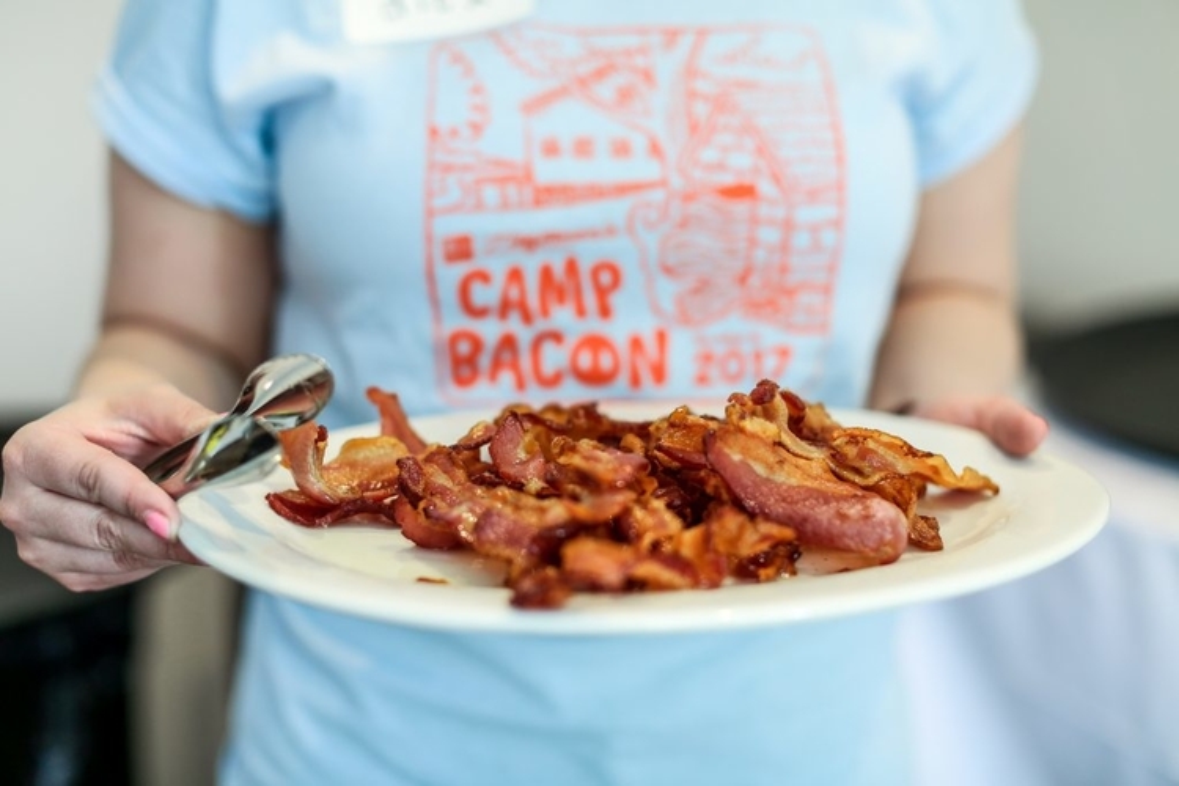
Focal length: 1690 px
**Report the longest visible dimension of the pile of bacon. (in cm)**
25.3cm

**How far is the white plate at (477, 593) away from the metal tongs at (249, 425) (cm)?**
12.5cm

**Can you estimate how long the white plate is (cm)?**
28.8cm

